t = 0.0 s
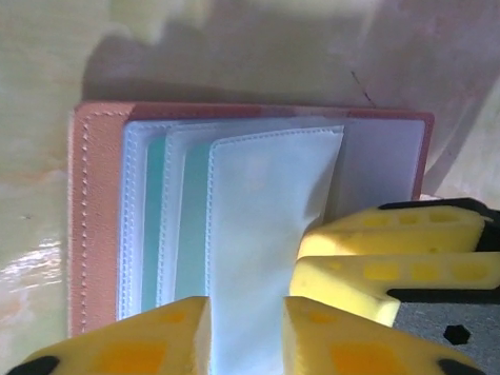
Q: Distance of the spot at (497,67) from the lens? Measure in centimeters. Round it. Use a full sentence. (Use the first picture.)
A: The camera sees the spot at (497,67) at a depth of 22cm.
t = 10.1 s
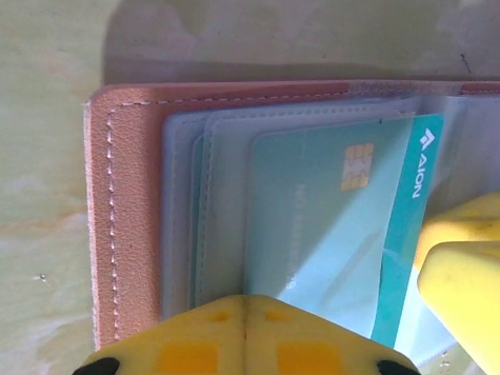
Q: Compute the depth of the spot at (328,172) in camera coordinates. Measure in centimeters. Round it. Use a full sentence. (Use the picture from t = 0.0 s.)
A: From where the picture was taken, the spot at (328,172) is about 15cm away.
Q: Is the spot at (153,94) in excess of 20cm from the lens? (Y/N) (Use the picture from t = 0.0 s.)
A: N
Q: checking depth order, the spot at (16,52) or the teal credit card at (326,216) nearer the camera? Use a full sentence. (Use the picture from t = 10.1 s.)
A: Depth-wise, of the spot at (16,52) and the teal credit card at (326,216), the nearer is the spot at (16,52).
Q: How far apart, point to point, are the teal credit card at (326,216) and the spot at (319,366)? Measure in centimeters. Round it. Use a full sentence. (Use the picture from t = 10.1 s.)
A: The distance of the teal credit card at (326,216) from the spot at (319,366) is about 3cm.
